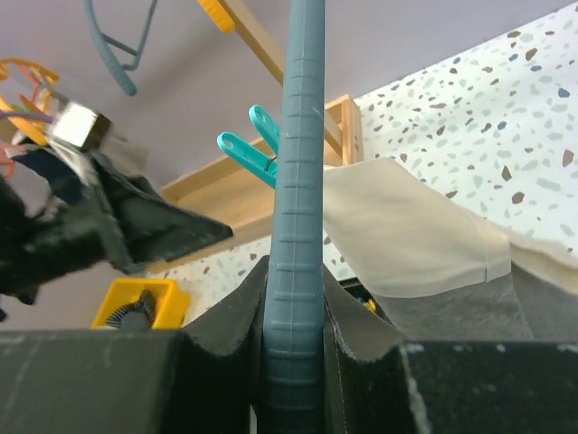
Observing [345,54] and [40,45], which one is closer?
[345,54]

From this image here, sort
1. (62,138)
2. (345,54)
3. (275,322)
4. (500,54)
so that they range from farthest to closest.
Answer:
1. (345,54)
2. (500,54)
3. (62,138)
4. (275,322)

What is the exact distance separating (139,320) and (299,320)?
828mm

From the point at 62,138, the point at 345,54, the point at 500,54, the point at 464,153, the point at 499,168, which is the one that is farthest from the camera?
the point at 345,54

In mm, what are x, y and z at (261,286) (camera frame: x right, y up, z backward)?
(-8, -20, -112)

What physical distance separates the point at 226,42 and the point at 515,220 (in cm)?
60.9

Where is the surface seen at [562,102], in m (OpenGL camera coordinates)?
(0.393, 0.165, -0.553)

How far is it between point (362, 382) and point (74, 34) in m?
0.96

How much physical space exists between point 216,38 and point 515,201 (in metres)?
0.61

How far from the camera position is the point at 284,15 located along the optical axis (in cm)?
72.2

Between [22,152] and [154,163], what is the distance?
0.44 m

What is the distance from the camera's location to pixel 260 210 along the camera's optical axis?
83.0cm

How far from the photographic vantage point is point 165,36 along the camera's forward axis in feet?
2.56

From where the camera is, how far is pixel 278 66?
0.58 metres

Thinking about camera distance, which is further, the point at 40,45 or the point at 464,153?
the point at 40,45

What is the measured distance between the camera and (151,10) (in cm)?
73.0

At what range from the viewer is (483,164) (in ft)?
1.90

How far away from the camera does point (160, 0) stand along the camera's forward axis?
721 millimetres

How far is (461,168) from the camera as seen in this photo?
59.7 cm

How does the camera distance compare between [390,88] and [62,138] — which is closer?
[62,138]

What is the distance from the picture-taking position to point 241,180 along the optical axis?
93.1 cm

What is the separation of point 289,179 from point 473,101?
66.7cm

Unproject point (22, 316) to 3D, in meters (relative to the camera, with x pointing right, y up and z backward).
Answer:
(-0.554, -0.207, -0.817)
